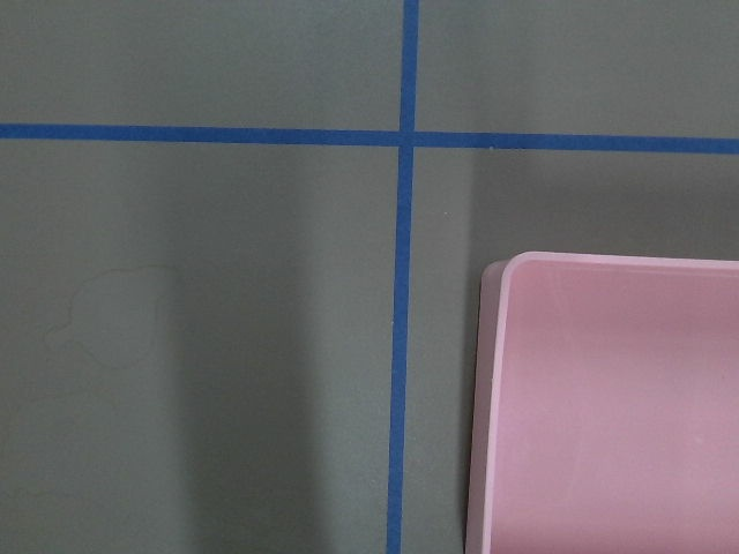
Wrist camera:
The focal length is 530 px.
[request] From where this photo was taken, how far away is the spot at (6,509)?
[reply] 38.2 cm
[request] So how far away from us is the spot at (598,115) in this picture?
[reply] 35.3 cm
[request] Say the depth of the spot at (84,67).
[reply] 36.0 cm
[request] Can you estimate how far the spot at (84,67) is from the spot at (381,391)?
[reply] 29.9 cm
[request] How far back from the lens is the spot at (102,516)?
[reply] 38.1 cm
[request] Need depth of the spot at (134,334) from the camera.
[reply] 37.2 cm
[request] Estimate how far from the lens the spot at (381,391) is.
[reply] 37.0 cm
